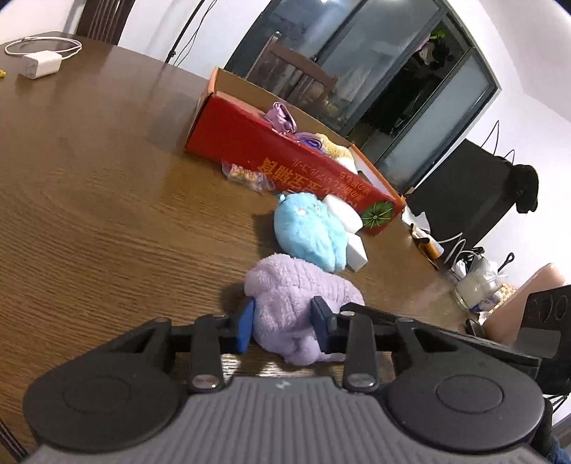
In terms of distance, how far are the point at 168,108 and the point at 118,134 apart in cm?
12.8

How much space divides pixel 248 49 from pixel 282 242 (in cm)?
197.9

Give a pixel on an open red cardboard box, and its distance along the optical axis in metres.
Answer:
(249, 142), 0.269 metres

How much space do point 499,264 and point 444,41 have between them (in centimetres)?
246.5

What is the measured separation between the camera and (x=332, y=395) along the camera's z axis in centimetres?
5.5

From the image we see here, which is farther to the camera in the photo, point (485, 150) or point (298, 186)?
point (485, 150)

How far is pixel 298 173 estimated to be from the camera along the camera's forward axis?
0.308 m

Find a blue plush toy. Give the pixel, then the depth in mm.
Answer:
[310,232], 225 mm

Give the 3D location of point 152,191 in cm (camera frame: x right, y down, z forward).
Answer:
(-10.6, -3.9, 19.6)

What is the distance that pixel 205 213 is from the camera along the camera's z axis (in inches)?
8.51

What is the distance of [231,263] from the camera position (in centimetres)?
19.4

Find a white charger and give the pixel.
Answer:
(39, 64)

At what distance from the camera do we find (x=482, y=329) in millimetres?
443

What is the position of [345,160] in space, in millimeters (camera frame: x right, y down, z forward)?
(112, -144, 467)

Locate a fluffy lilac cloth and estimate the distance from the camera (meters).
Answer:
[293, 303], 0.143 meters

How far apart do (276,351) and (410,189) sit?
2932mm

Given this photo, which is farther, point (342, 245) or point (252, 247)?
point (342, 245)

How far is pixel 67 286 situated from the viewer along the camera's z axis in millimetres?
106

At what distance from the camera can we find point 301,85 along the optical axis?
1.320m

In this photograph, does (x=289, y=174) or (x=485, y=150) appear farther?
(x=485, y=150)

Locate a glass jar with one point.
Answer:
(476, 285)

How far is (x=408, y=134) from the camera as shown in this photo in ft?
7.541

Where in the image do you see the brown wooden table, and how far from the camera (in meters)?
(107, 214), 0.153 meters
